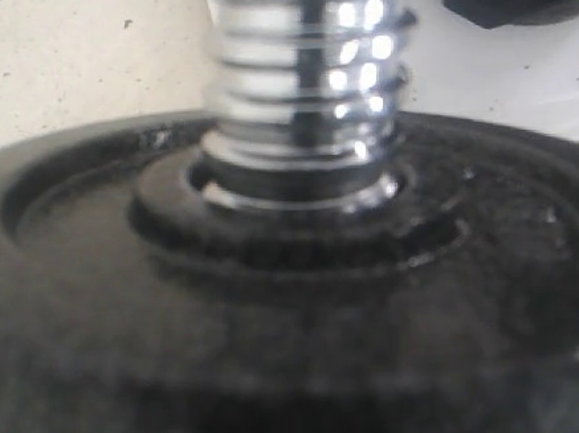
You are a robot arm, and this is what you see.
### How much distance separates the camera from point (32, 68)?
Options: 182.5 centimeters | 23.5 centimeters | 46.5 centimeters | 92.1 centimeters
23.5 centimeters

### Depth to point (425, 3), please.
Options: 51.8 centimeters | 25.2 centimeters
25.2 centimeters

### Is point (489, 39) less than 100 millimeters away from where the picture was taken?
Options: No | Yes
No

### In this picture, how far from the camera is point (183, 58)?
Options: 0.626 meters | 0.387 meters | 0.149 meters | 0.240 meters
0.240 meters

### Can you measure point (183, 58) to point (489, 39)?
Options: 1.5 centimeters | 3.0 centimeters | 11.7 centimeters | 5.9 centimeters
11.7 centimeters

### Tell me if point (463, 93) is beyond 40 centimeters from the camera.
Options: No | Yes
No

